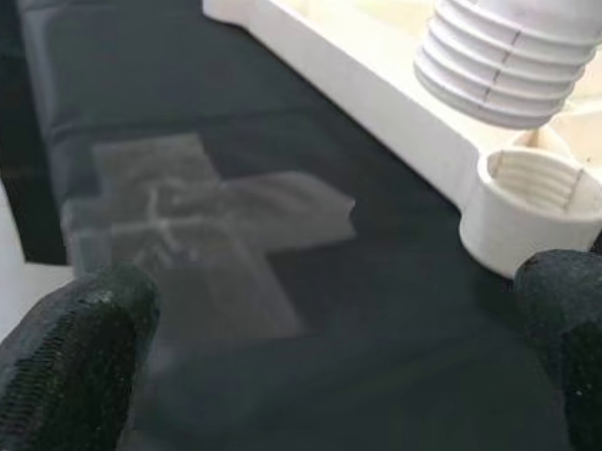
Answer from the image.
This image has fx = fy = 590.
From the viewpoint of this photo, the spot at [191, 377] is 19.2 cm away.
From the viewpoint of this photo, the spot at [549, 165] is 24.0 cm away.
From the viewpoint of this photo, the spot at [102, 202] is 26.3 cm away.
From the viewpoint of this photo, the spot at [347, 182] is 29.0 cm away.
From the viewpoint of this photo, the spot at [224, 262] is 23.8 cm away.
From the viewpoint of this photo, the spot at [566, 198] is 24.0 cm away.
